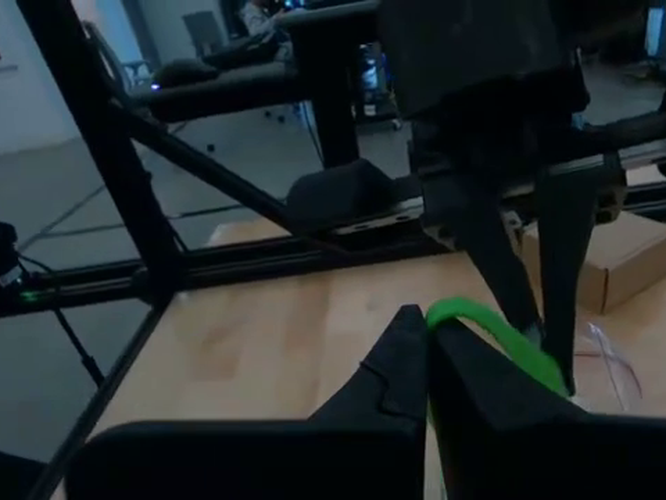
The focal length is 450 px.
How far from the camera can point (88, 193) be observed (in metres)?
3.430

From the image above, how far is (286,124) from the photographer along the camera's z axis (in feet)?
13.542

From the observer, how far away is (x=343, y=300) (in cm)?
50.3

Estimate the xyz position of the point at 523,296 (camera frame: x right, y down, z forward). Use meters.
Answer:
(0.071, 0.017, 0.162)

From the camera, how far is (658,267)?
40.5 centimetres

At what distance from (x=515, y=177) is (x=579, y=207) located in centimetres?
2.7

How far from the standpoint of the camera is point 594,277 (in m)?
0.385

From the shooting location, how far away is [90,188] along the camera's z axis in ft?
11.628

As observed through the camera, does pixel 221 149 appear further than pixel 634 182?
Yes

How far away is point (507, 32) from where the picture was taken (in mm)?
114

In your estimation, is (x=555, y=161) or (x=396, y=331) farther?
(x=555, y=161)

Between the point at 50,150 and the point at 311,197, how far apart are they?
17.781 feet

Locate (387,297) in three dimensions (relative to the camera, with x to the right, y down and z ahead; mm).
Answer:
(61, 52, 491)

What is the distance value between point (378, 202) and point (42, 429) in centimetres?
45.4

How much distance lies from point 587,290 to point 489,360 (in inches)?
15.33

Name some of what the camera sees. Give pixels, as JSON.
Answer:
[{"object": "green band", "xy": [496, 328]}]

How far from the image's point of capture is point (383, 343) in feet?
0.270

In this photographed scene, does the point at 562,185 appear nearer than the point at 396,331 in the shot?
No
